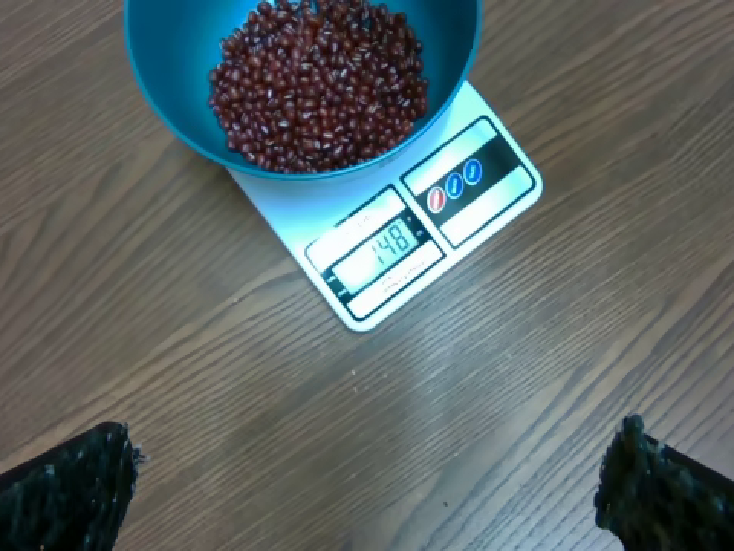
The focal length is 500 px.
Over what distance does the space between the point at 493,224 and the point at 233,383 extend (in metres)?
0.189

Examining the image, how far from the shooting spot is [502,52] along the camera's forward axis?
335 mm

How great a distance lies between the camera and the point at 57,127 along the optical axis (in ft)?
1.101

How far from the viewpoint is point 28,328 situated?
0.318m

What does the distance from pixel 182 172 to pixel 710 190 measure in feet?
1.141

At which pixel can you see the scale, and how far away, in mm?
(491,193), 306 mm

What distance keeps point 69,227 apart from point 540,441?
330mm

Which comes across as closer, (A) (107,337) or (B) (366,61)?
(B) (366,61)

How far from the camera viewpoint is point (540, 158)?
32.5 centimetres

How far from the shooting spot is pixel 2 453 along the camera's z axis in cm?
30.8

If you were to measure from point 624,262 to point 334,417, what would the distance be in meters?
0.209

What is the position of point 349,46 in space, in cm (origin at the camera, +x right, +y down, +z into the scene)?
(-1.0, -12.8, 27.9)

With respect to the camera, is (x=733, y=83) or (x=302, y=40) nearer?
(x=302, y=40)

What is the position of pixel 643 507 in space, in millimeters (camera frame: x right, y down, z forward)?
(47, 39, 83)

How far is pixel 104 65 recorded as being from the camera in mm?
341

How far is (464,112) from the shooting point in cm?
30.6

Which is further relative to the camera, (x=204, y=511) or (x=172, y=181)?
(x=172, y=181)

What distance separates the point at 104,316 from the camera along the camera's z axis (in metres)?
0.318
